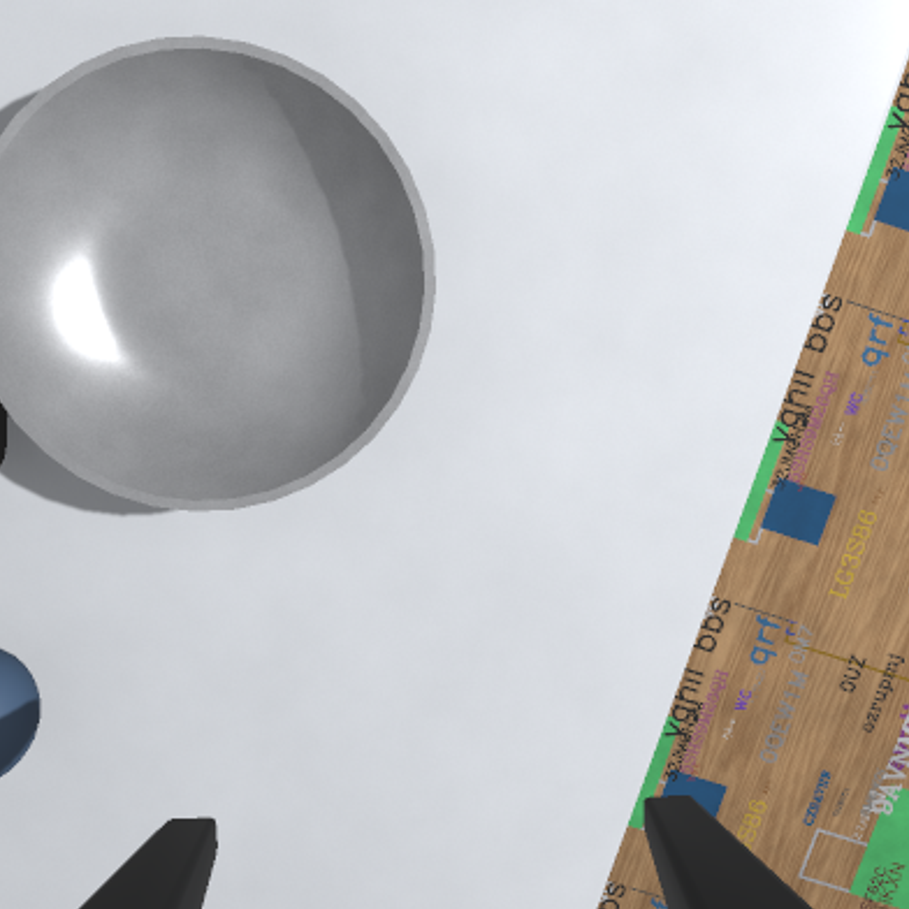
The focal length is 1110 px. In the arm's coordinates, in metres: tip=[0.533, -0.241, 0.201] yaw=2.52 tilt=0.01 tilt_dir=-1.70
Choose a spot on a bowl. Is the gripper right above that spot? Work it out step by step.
Bowl: pixel (198, 274)
Where the gripper would land: (434, 492)
Offset right in the picture ≈ -0.065 m
Offset up in the picture ≈ 0.068 m
Picture right, in the arm's axes = (cos(yaw), sin(yaw)) = (cos(2.52), sin(2.52)) = (-0.813, 0.582)
Picture up, in the arm's axes = (-sin(yaw), cos(yaw)) = (-0.582, -0.813)
Move = offset right × picture right + offset up × picture up = -0.065 × (-0.813, 0.582) + 0.068 × (-0.582, -0.813) = (0.013, -0.093) m
Target = tip + move = (0.533, -0.241) + (0.013, -0.093) = (0.546, -0.334) m
Distance to move = √(0.013² + (-0.093)²) = 0.094 m
Lined up (within 0.02 m)? 0.094 ≥ 0.02, so no
